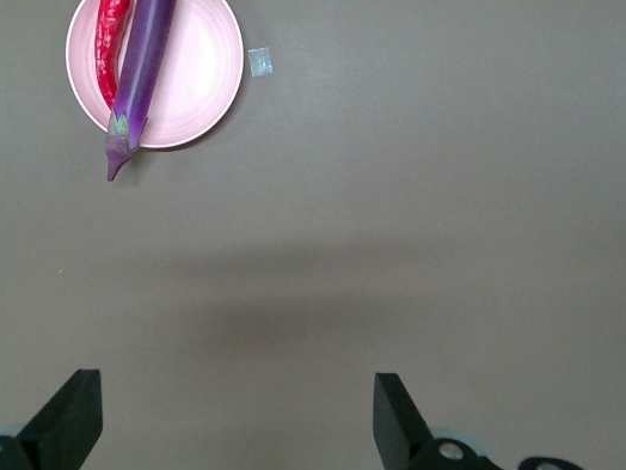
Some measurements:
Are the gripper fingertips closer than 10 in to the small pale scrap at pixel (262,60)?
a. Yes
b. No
b
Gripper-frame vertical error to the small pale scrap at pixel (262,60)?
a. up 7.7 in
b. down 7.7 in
a
